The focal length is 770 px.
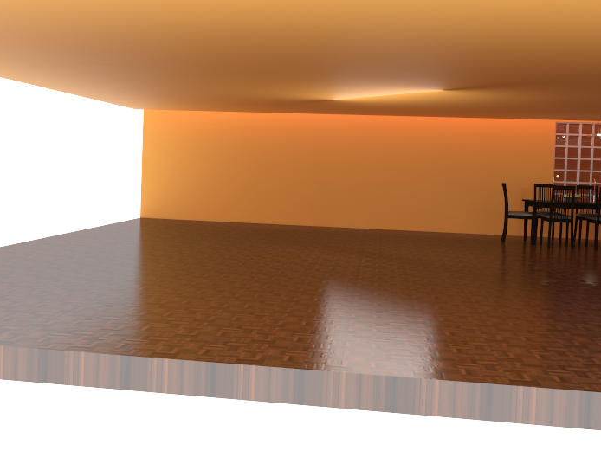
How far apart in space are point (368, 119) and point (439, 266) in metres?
4.61

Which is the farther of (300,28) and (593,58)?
(593,58)

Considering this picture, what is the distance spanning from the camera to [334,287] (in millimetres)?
6022

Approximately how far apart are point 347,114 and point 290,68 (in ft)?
17.5

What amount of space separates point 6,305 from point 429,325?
2630 mm

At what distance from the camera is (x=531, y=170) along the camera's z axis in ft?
38.1

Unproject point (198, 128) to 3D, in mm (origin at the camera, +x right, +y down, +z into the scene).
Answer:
(-1614, -1539, 12069)

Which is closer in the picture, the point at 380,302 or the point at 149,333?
the point at 149,333

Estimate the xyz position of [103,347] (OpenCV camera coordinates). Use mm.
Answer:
(-983, 609, 3813)

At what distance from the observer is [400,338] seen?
433 centimetres

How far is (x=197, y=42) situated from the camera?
16.1 ft

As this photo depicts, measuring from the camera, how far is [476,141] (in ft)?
38.2

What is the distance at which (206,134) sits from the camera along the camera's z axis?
12.1 m

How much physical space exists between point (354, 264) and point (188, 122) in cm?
550

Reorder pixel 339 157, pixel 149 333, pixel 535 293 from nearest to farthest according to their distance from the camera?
pixel 149 333
pixel 535 293
pixel 339 157

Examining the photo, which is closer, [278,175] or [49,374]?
[49,374]

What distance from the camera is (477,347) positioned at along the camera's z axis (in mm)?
4213

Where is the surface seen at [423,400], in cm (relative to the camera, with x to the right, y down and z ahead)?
(56, 79, 355)

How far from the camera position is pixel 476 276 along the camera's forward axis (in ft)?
23.0

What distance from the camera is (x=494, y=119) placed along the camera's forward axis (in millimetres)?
11599

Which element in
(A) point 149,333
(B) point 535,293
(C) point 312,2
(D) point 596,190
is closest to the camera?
(C) point 312,2

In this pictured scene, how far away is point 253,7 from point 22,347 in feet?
6.64

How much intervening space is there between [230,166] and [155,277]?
6.07m
